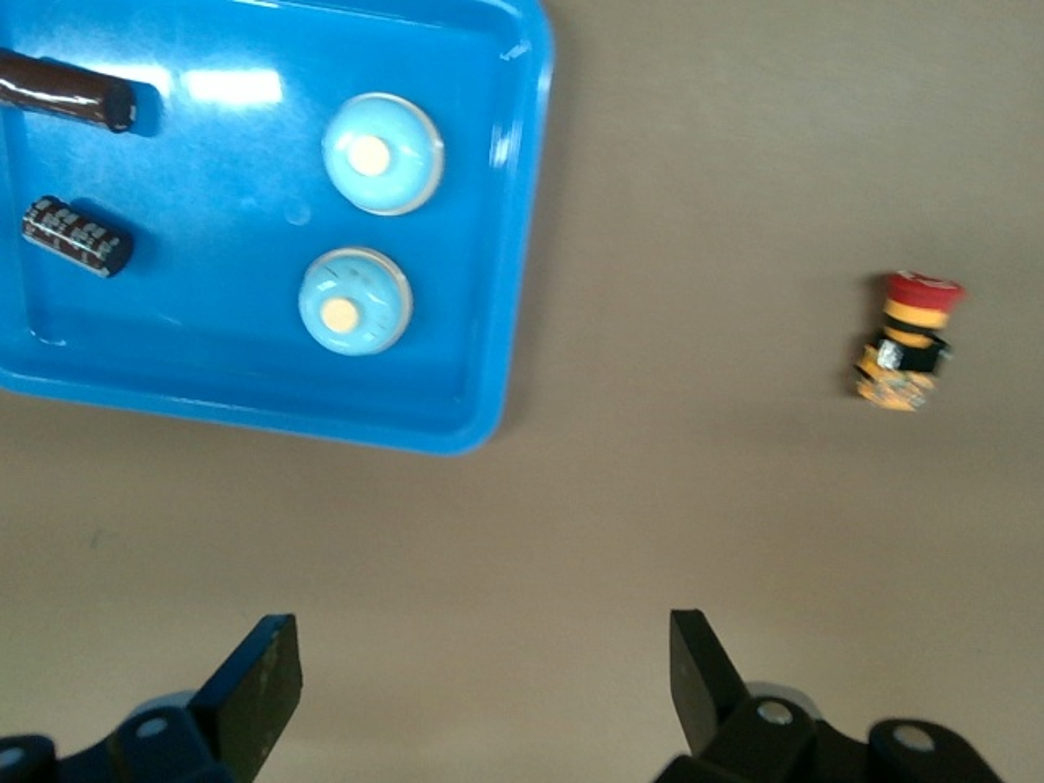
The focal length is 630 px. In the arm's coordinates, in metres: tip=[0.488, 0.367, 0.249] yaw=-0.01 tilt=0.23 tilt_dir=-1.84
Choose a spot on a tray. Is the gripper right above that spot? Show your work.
Tray: at (222, 191)
Going straight down, the gripper lands at: (527, 357)
Error right in the image ~ -0.180 m
Error up in the image ~ 0.102 m
Image right, in the arm's axes = (cos(yaw), sin(yaw)) = (cos(-0.01), sin(-0.01)) = (1.000, -0.010)
Image up, in the arm's axes = (-sin(yaw), cos(yaw)) = (0.010, 1.000)
Move = error right * image right + error up * image up = -0.180 * (1.000, -0.010) + 0.102 * (0.010, 1.000) = (-0.179, 0.104) m
Goal = tip + move = (0.488, 0.367) + (-0.179, 0.104) = (0.309, 0.471) m
Length of the move = sqrt((-0.179)**2 + 0.104**2) = 0.207 m
Lined up (within 0.02 m)? 0.207 >= 0.02, so no
